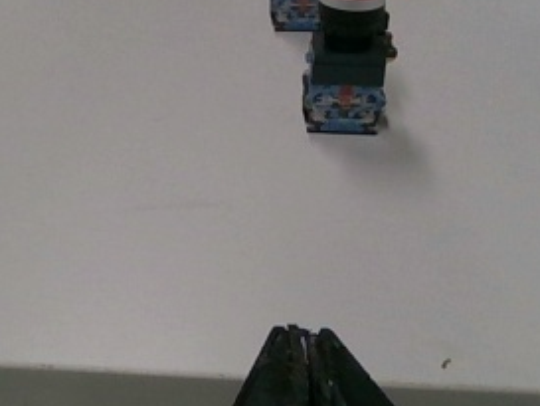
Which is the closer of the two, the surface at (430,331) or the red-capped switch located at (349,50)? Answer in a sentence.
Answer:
It looks like the surface at (430,331) is nearer.
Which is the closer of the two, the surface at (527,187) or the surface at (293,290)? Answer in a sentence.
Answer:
It looks like the surface at (293,290) is nearer.
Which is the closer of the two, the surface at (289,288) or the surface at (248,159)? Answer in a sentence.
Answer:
It looks like the surface at (289,288) is nearer.
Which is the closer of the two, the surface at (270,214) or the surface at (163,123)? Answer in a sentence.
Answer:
It looks like the surface at (270,214) is nearer.
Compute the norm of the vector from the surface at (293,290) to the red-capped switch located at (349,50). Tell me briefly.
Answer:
Around 4.7 inches.
